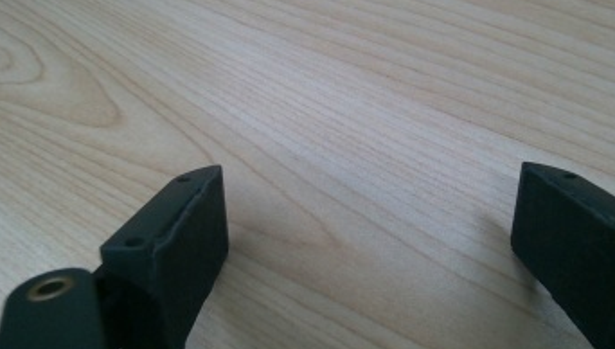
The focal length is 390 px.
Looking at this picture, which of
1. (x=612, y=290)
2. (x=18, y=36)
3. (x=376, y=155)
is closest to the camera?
(x=612, y=290)

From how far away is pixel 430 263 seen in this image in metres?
0.101

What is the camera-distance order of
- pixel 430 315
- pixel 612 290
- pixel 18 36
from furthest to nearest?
pixel 18 36, pixel 430 315, pixel 612 290

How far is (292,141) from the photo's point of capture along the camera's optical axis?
0.121 m

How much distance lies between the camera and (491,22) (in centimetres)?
13.9

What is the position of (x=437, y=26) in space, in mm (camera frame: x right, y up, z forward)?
(48, 55, 139)

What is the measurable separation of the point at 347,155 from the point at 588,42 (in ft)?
0.328

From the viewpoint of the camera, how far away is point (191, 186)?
0.263 feet

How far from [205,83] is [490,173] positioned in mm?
96

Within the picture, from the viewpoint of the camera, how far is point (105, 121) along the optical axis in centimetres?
12.9

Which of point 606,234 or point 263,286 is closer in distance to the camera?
point 606,234

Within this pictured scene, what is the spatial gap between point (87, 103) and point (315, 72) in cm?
7.6

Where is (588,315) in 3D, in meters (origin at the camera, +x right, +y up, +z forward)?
(0.049, -0.024, 0.065)

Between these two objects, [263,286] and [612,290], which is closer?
[612,290]

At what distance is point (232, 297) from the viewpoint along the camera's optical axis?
0.101 m

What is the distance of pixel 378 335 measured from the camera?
94mm

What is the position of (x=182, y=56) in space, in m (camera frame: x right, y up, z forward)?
(-0.044, 0.042, 0.140)

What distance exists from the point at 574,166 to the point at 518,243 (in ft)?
0.117

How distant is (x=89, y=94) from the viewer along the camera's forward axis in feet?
0.443

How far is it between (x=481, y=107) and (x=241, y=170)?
78mm

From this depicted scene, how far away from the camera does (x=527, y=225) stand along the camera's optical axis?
0.265 ft

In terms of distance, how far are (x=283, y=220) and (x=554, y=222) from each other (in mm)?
66

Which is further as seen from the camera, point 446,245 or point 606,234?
point 446,245
